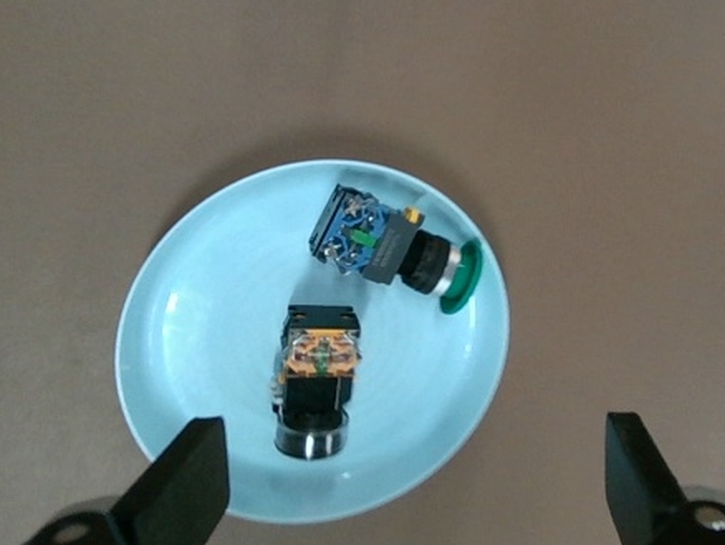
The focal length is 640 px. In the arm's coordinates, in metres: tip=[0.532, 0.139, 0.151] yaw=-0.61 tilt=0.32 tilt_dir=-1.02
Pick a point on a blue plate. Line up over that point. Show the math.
Blue plate: pixel (199, 333)
Spot straight below the gripper: (349, 260)
Offset right in the picture: about -0.069 m
Offset up in the picture: about -0.037 m
Picture right, in the arm's axes = (cos(yaw), sin(yaw)) = (cos(-0.61), sin(-0.61)) = (0.820, -0.573)
Picture up, in the arm's axes = (-sin(yaw), cos(yaw)) = (0.573, 0.820)
Move = offset right * picture right + offset up * picture up = -0.069 * (0.820, -0.573) + (-0.037) * (0.573, 0.820) = (-0.078, 0.009) m
Target = tip + move = (0.532, 0.139) + (-0.078, 0.009) = (0.454, 0.148) m
Length of the move = sqrt((-0.078)^2 + 0.009^2) = 0.079 m
Lined up before the move (within 0.02 m)? 0.079 >= 0.02, so no
